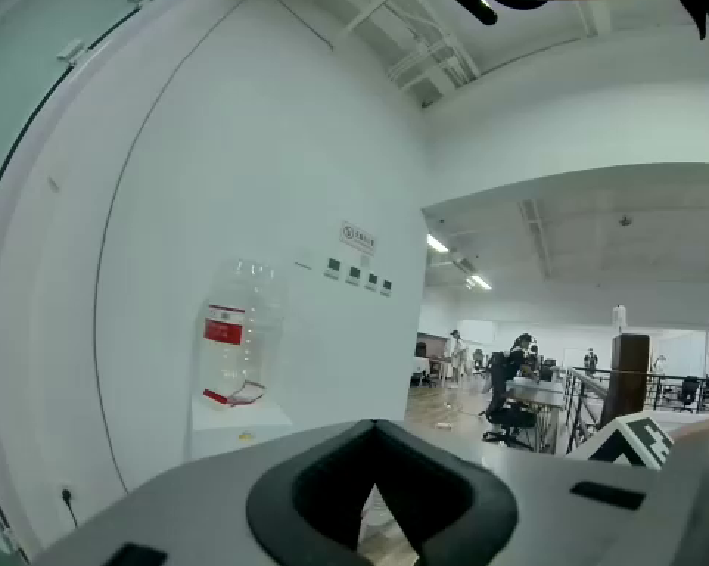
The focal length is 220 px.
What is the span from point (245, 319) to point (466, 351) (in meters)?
4.88

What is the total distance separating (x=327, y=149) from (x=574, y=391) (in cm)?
458.7

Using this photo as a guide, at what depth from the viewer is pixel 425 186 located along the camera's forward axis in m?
1.67

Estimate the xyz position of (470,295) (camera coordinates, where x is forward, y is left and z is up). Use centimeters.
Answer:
(469.0, -266.0, -24.3)

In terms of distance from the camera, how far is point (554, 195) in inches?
40.29

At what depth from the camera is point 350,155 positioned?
123.7 centimetres

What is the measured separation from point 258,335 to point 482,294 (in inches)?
205.60

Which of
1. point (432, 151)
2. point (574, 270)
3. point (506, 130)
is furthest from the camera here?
point (574, 270)

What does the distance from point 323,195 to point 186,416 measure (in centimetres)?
112.8

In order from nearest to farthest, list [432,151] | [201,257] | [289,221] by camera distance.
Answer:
[201,257] → [289,221] → [432,151]

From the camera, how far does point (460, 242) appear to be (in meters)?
4.25

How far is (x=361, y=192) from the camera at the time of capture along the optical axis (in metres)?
1.27

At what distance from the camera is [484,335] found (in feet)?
14.61

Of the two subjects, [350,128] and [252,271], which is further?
[350,128]

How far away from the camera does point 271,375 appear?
859mm

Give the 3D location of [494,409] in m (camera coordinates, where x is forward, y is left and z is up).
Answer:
(1.959, -1.563, -1.391)

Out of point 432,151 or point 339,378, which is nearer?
point 339,378

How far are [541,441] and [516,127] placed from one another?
10.455ft

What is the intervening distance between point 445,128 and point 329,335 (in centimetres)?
196.8

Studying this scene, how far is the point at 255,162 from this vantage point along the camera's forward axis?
89.7cm

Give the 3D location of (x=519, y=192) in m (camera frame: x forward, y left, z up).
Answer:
(1.136, -0.996, 0.592)

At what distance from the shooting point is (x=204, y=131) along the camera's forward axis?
764mm

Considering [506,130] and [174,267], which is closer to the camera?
[174,267]
